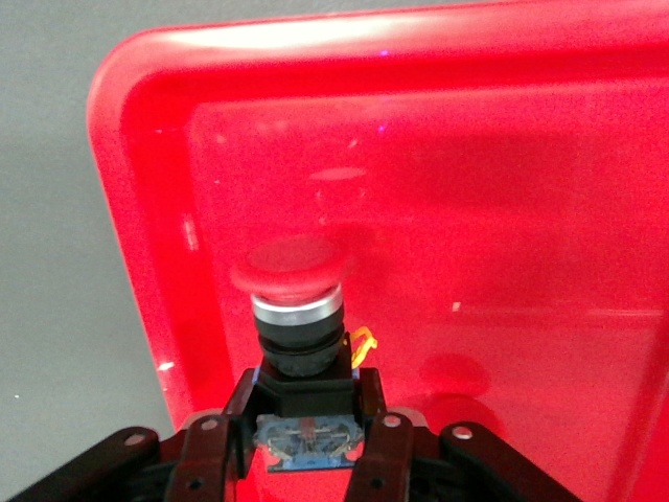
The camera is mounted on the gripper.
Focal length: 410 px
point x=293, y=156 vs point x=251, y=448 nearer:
point x=251, y=448
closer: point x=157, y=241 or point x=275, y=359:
point x=275, y=359
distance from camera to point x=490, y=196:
16.5 cm
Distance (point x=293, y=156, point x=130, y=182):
6.5 cm
